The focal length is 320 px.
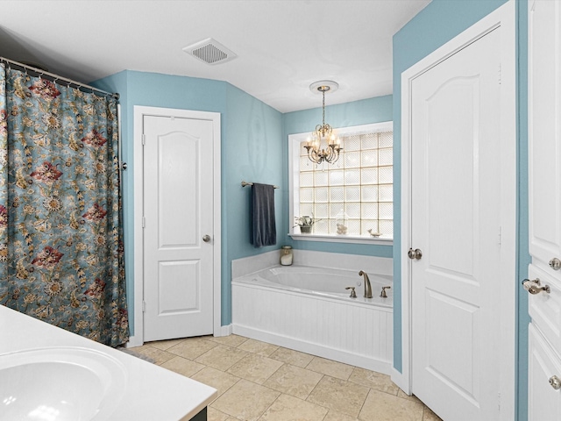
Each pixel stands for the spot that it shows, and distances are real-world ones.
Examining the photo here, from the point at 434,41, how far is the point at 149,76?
2303 mm

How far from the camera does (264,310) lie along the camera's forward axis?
2980mm

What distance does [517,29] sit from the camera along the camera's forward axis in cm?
137

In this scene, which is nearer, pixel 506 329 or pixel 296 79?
pixel 506 329

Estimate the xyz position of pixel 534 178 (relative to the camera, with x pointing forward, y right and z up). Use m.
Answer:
(1.13, 0.88, 0.11)

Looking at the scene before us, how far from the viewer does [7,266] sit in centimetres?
219

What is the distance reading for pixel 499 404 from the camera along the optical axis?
1.50m

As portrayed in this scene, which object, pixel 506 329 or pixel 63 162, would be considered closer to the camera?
pixel 506 329

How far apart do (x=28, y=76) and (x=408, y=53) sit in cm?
265

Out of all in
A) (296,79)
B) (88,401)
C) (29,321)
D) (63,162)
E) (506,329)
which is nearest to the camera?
(88,401)

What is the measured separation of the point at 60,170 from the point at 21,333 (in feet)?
6.22

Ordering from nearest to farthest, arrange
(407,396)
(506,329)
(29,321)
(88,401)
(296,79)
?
(88,401) → (29,321) → (506,329) → (407,396) → (296,79)

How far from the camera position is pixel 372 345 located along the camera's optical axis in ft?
8.00

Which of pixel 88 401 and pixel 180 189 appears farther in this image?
pixel 180 189

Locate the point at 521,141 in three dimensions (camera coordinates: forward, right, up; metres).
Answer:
(1.36, 1.01, 0.29)

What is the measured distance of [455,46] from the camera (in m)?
1.69

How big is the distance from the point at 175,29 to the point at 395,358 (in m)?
2.72

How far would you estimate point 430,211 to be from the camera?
189 centimetres

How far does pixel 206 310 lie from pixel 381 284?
169 centimetres

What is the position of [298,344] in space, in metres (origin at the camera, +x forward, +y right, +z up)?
(2.78, 0.15, -1.14)

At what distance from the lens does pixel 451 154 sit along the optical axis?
1.75m

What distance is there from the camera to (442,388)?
183cm

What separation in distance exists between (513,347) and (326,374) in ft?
4.40
